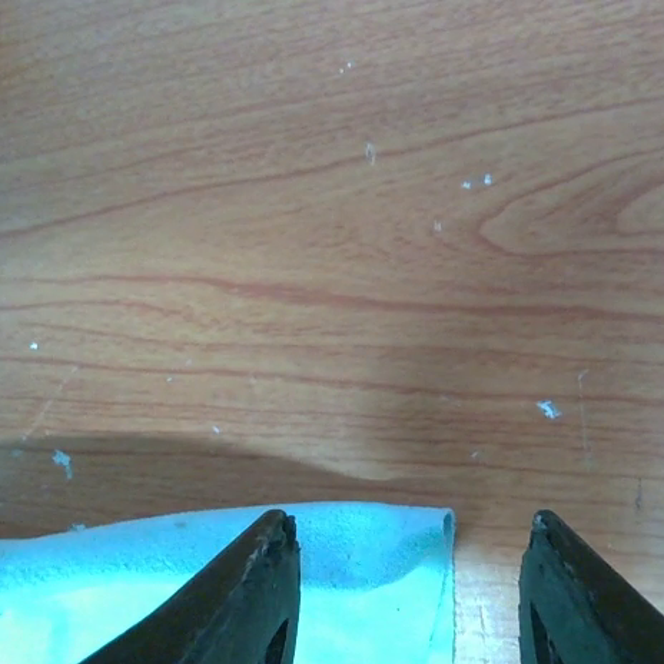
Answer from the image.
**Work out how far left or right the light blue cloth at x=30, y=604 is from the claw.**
90 millimetres left or so.

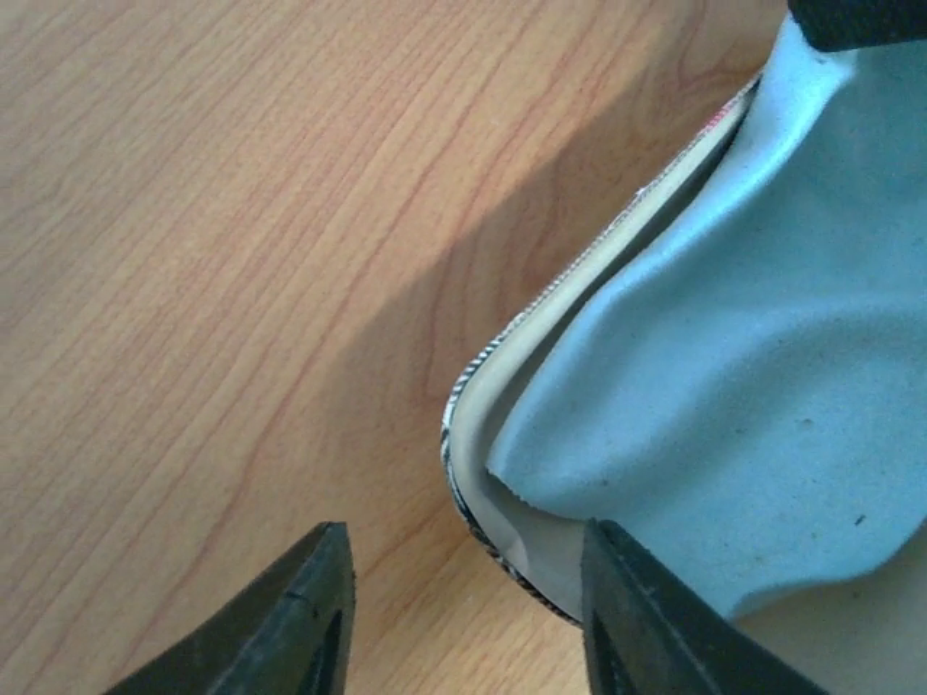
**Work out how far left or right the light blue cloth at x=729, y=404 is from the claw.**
52 millimetres right or so.

